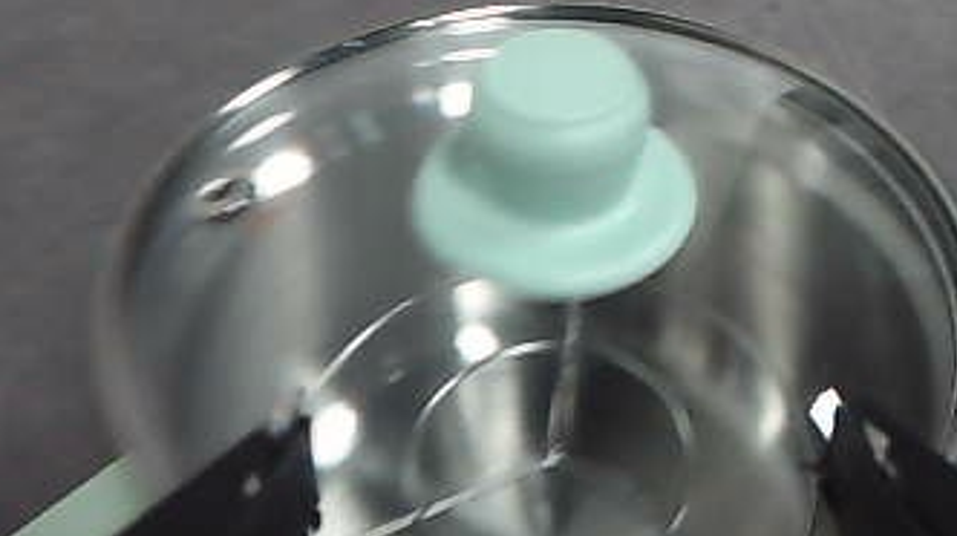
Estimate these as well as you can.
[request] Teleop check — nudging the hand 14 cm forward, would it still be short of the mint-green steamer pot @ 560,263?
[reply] No.
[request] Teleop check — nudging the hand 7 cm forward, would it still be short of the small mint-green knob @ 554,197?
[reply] Yes.
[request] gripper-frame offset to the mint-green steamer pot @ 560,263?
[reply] Left 0.3 cm, then down 2.4 cm, then forward 8.9 cm.
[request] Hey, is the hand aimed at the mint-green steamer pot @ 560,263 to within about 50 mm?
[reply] Yes.
